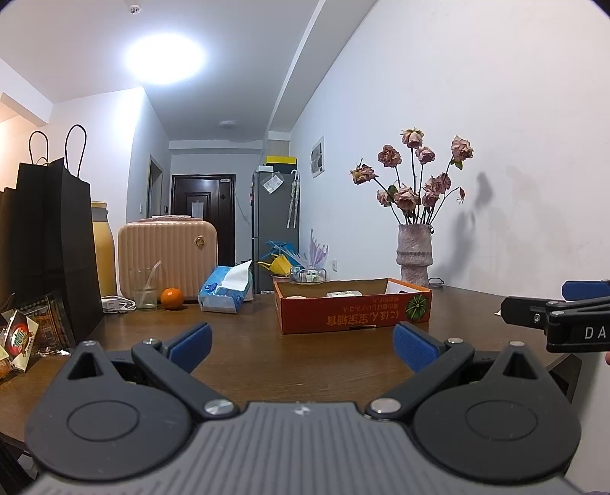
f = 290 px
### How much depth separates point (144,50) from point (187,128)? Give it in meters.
2.15

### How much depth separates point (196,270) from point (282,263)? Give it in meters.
2.28

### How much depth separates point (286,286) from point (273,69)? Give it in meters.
1.78

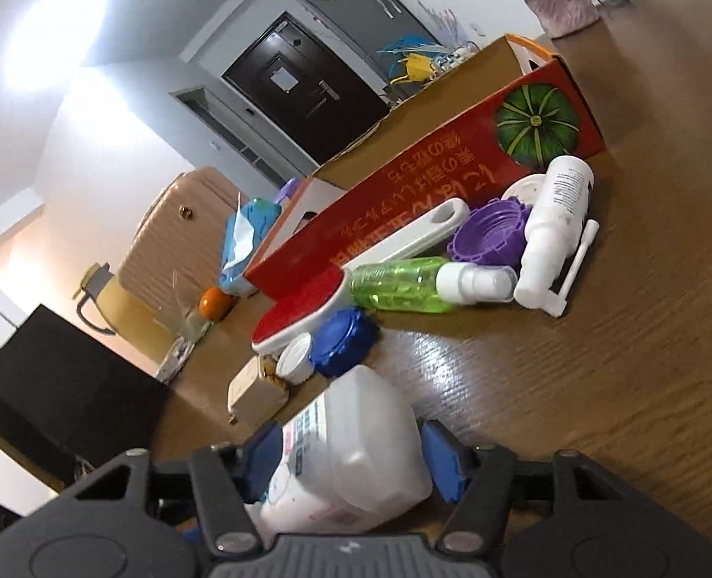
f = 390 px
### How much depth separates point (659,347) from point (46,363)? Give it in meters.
0.39

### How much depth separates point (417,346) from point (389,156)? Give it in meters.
0.27

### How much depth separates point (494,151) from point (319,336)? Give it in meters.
0.05

